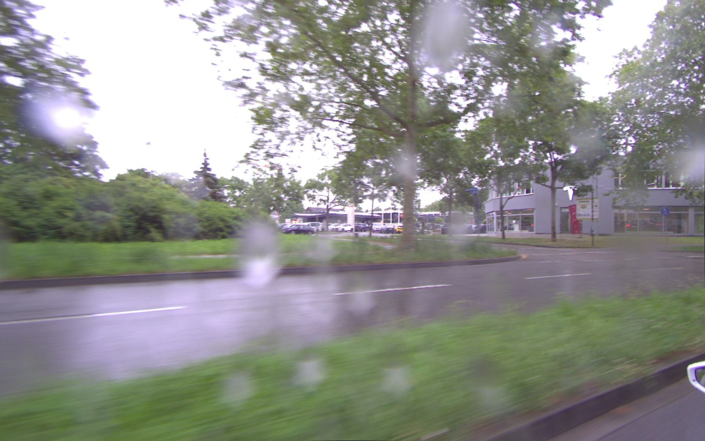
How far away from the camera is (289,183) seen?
53365 millimetres

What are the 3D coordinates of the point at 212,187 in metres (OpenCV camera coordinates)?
(-17.63, -4.18, 44.67)

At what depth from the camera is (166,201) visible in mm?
21913

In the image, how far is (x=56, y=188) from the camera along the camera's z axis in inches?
796

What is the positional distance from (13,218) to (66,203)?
219 cm

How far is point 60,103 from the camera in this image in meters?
10.1

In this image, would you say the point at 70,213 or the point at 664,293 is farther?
the point at 70,213

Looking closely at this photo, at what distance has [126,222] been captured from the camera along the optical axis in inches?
793

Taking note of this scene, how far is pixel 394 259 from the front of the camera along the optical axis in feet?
38.4

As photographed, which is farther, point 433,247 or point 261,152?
point 261,152

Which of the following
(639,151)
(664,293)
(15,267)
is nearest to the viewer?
(664,293)

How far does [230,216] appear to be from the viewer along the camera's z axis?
2659 centimetres

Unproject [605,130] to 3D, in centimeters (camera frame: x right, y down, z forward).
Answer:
(1749, -620, 2524)

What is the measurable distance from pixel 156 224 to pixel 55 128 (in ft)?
36.4

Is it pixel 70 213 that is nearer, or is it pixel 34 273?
pixel 34 273

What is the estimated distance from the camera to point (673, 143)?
88.5 feet

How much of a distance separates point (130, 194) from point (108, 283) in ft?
49.2

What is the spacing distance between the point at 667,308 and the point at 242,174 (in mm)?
64880

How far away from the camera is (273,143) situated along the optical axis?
1728 cm

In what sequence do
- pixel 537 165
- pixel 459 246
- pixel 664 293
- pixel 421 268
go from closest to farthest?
pixel 664 293
pixel 421 268
pixel 459 246
pixel 537 165

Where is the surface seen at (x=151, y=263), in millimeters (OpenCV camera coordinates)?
(-4832, 920, 8554)

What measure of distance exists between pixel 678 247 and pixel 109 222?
3287 cm

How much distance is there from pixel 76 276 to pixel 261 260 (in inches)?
158
